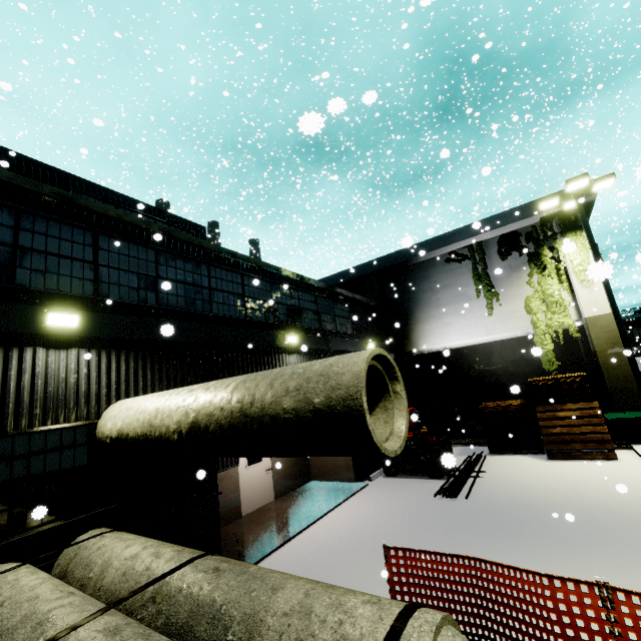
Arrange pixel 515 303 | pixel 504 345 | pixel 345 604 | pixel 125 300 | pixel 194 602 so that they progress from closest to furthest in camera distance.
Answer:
pixel 345 604
pixel 194 602
pixel 125 300
pixel 515 303
pixel 504 345

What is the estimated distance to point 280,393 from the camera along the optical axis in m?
3.42

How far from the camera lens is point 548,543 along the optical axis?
636cm

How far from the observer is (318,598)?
8.75 ft

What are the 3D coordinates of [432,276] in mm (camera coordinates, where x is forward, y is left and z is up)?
(18203, -6343, 2474)

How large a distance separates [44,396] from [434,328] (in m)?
16.7

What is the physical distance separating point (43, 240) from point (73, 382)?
2616 mm

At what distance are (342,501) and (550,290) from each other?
1310 cm

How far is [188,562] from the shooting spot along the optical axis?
356 cm

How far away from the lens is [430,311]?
59.3ft

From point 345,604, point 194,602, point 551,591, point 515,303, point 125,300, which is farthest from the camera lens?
point 515,303

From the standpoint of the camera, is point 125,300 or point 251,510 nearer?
point 125,300

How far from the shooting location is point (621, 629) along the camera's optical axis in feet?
10.3

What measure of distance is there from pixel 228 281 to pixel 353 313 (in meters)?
7.13

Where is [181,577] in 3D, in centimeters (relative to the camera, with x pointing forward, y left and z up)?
(340, 147, -273)

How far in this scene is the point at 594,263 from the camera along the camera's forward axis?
2.75 metres

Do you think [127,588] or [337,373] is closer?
[337,373]

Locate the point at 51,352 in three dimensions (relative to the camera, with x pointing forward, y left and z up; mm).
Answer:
(5391, 4523, -531)

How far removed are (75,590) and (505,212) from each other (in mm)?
18621

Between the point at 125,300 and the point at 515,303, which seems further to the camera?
the point at 515,303

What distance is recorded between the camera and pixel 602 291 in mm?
13578

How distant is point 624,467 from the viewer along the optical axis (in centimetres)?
991

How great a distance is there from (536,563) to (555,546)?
2.61 ft
